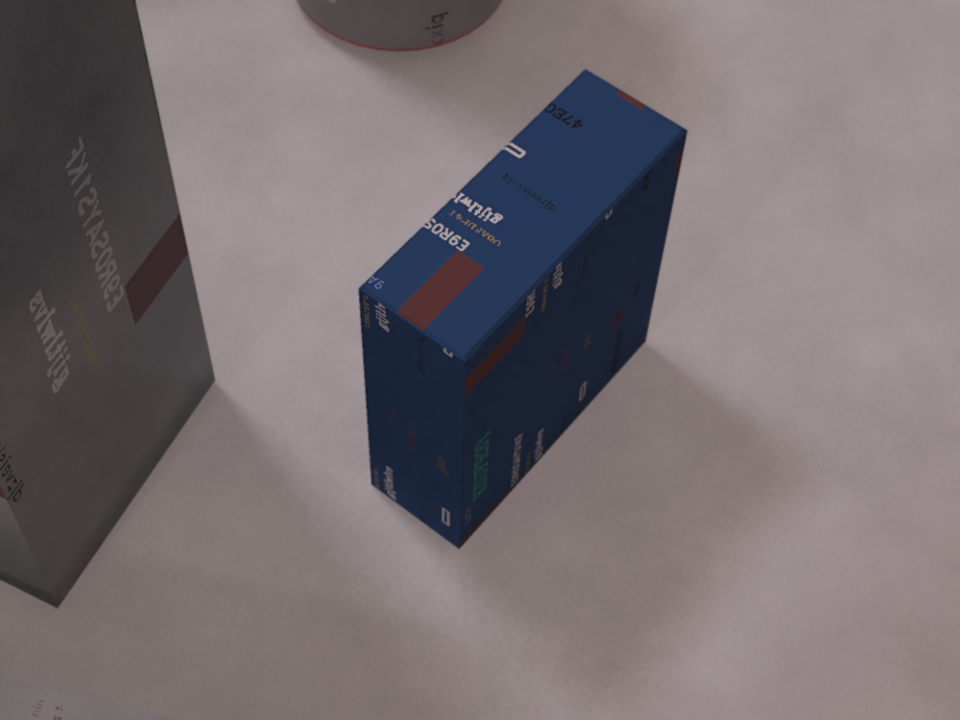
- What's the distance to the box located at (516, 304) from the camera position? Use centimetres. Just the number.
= 33.4
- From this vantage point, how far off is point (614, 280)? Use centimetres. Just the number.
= 37.8
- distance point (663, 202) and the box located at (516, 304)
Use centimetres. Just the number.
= 5.9
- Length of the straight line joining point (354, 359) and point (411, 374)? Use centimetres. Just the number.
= 8.2
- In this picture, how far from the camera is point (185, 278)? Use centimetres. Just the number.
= 37.9
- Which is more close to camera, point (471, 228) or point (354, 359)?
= point (471, 228)
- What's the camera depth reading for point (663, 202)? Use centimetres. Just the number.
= 37.5
